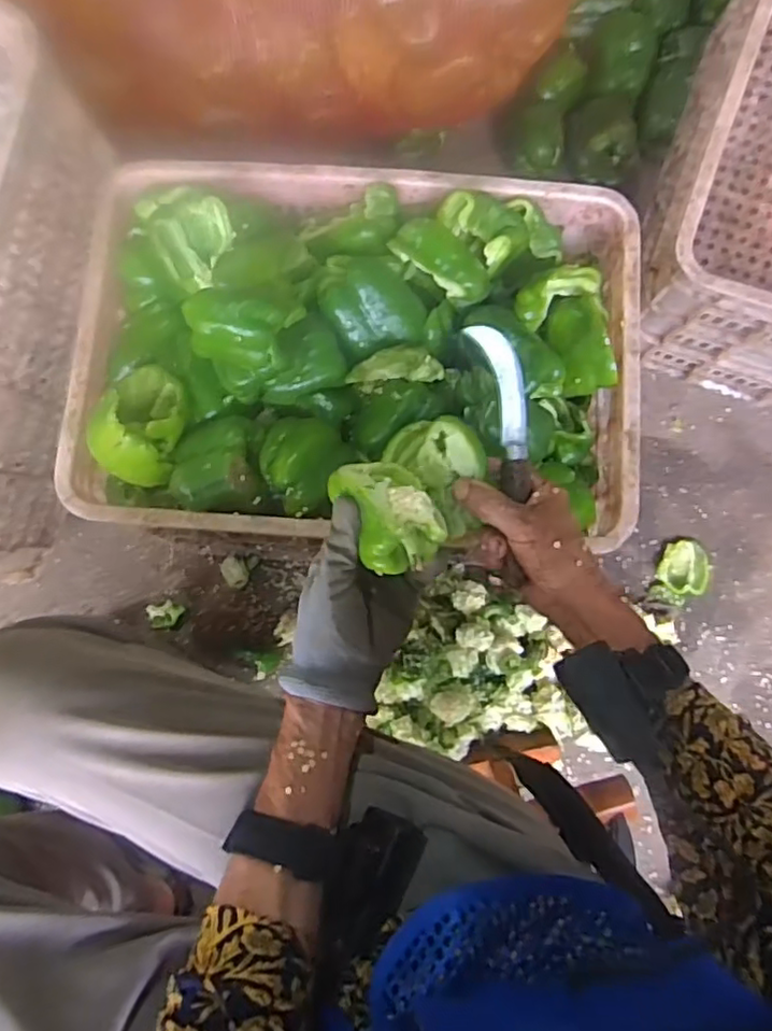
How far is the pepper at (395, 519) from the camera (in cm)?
42.4
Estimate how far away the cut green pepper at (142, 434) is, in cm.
58.4
